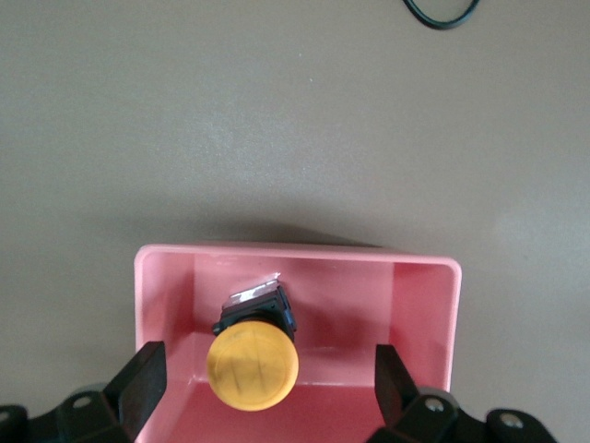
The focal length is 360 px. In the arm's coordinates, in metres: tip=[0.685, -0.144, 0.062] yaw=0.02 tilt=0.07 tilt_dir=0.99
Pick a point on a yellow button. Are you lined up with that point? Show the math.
Yellow button: pixel (252, 365)
Going straight down, the gripper lands at: (273, 352)
Offset right in the image ≈ -0.008 m
Offset up in the image ≈ 0.002 m
Image right, in the arm's axes = (cos(yaw), sin(yaw)) = (cos(0.02), sin(0.02)) = (1.000, 0.020)
Image up, in the arm's axes = (-sin(yaw), cos(yaw)) = (-0.020, 1.000)
Move = offset right × image right + offset up × image up = -0.008 × (1.000, 0.020) + 0.002 × (-0.020, 1.000) = (-0.008, 0.002) m
Goal = tip + move = (0.685, -0.144) + (-0.008, 0.002) = (0.677, -0.142) m
Distance to move = √((-0.008)² + 0.002²) = 0.008 m
Lined up (within 0.02 m)? 0.008 < 0.02, so yes
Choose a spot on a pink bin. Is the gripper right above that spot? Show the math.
Pink bin: pixel (295, 254)
Going straight down, the gripper lands at: (273, 352)
Offset right in the image ≈ 0.011 m
Offset up in the image ≈ 0.045 m
Image right, in the arm's axes = (cos(yaw), sin(yaw)) = (cos(0.02), sin(0.02)) = (1.000, 0.020)
Image up, in the arm's axes = (-sin(yaw), cos(yaw)) = (-0.020, 1.000)
Move = offset right × image right + offset up × image up = 0.011 × (1.000, 0.020) + 0.045 × (-0.020, 1.000) = (0.010, 0.045) m
Goal = tip + move = (0.685, -0.144) + (0.010, 0.045) = (0.695, -0.099) m
Distance to move = √(0.010² + 0.045²) = 0.046 m
Lined up (within 0.02 m)? 0.046 ≥ 0.02, so no
